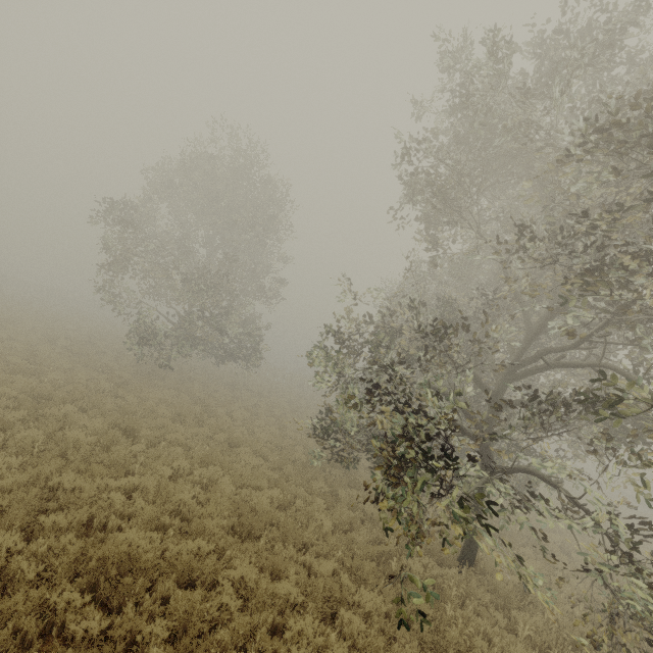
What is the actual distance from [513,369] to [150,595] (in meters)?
10.1

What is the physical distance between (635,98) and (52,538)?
36.7ft

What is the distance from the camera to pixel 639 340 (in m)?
7.05

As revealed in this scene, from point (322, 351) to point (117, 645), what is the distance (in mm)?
8078

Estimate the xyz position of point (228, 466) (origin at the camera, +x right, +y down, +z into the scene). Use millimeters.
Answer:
(-3202, 4562, 10617)

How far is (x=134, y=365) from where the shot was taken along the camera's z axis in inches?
793

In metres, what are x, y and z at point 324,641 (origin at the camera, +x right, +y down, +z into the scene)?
(-0.03, 5.30, 5.50)

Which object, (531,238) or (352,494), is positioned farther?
(352,494)

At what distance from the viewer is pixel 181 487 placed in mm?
8508

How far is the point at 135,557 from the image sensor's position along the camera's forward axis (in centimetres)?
573

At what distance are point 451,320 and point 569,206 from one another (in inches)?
229

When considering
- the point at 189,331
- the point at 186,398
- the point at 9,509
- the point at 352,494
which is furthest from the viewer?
the point at 189,331

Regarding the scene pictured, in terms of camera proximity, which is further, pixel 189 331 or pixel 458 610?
pixel 189 331

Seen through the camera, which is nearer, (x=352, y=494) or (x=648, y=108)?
(x=648, y=108)

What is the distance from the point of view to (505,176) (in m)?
11.5

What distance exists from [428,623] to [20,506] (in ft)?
23.6

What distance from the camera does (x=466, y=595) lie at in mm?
8336

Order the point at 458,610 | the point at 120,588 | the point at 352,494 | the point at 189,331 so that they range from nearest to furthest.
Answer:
1. the point at 120,588
2. the point at 458,610
3. the point at 352,494
4. the point at 189,331

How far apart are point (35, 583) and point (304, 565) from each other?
5.04 meters

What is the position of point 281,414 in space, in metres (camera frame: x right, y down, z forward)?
(-3.07, 5.97, 22.08)

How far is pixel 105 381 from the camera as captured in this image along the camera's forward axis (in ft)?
50.2

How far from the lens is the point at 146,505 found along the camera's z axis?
732cm
